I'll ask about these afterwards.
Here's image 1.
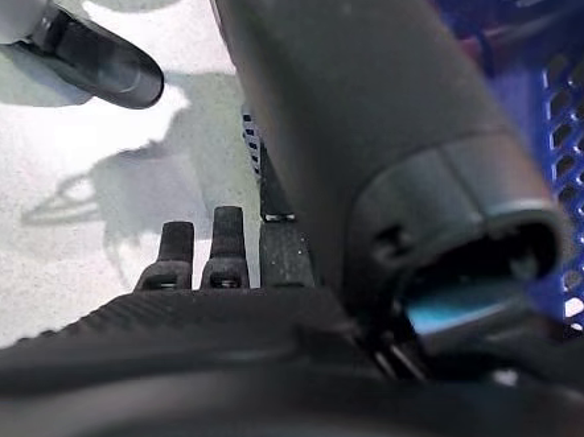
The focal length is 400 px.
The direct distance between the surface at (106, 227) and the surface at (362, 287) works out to 0.456 metres.
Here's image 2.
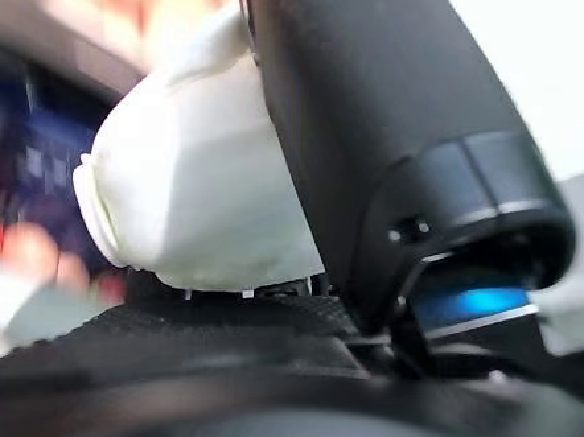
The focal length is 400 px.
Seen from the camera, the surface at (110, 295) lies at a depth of 0.582 metres.
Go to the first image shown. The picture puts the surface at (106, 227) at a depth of 0.458 metres.
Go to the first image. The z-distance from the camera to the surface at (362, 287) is 0.063 metres.
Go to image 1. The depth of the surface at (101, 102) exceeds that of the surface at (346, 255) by 0.364 metres.
